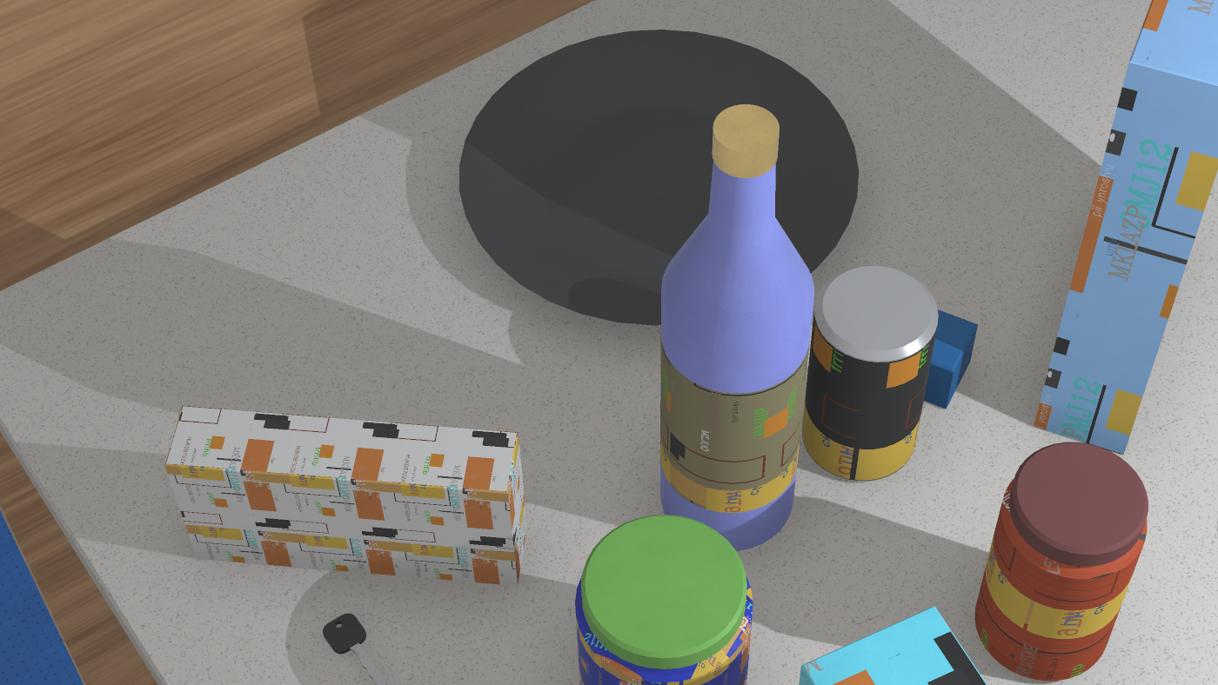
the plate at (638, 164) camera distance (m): 1.289
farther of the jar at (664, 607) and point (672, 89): point (672, 89)
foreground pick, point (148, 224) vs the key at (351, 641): key at (351, 641)
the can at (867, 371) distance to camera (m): 1.055
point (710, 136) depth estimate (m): 1.303
